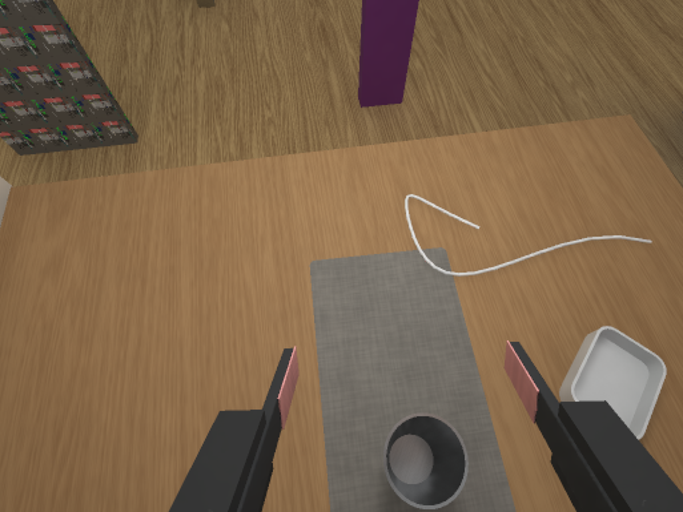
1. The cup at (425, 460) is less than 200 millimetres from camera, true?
No
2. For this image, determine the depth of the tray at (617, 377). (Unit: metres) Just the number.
0.480
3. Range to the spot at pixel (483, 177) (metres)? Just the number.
0.632
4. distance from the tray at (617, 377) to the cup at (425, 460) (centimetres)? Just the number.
27.2
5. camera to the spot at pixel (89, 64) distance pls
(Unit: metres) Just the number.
1.358
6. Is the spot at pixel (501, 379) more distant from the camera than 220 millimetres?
Yes
